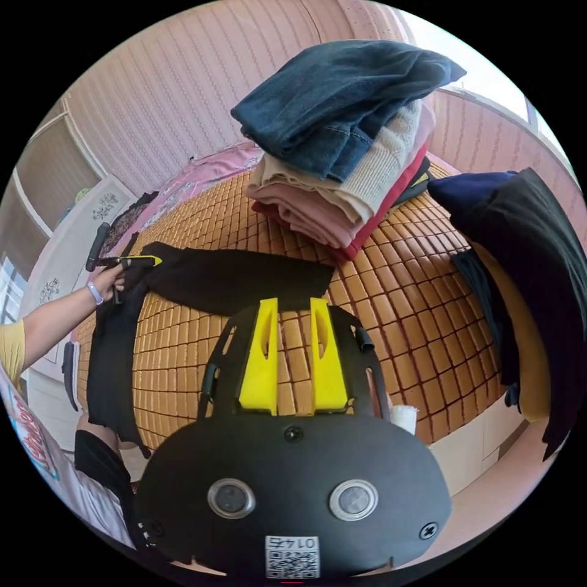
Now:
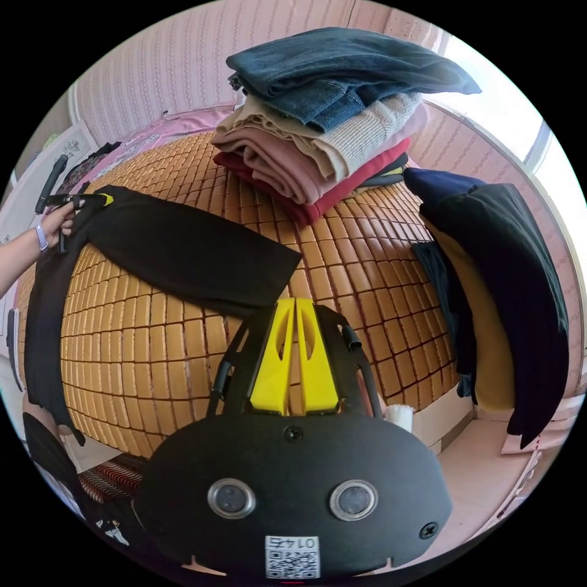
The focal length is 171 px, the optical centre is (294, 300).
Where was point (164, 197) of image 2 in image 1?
[216, 247]
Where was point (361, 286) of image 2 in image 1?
[404, 311]
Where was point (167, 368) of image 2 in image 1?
hidden
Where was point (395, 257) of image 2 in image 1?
[435, 274]
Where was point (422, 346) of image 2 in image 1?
[466, 362]
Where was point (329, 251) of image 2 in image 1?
[370, 281]
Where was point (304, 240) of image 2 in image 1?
[346, 275]
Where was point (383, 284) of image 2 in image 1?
[425, 306]
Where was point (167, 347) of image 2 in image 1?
hidden
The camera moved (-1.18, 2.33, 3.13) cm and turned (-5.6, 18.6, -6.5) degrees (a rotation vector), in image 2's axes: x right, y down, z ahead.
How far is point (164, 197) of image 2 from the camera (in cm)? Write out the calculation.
Same point in image 1: (216, 247)
Lens distortion: too large to triangulate
Depth by eye: about 23.9 cm
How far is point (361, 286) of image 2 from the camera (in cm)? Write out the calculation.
Same point in image 1: (404, 311)
Lens distortion: too large to triangulate
Depth by eye: about 20.0 cm
